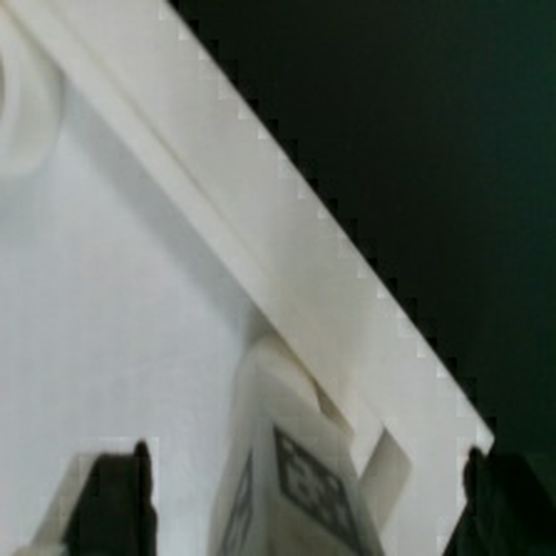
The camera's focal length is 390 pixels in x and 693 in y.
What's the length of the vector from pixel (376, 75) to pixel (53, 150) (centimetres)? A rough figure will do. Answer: about 12 centimetres
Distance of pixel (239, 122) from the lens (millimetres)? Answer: about 116 millimetres
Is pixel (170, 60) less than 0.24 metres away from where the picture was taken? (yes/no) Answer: yes
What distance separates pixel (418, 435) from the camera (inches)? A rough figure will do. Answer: about 5 inches
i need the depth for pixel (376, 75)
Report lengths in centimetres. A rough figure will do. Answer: about 14 centimetres
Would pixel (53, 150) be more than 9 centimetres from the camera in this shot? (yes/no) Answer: yes
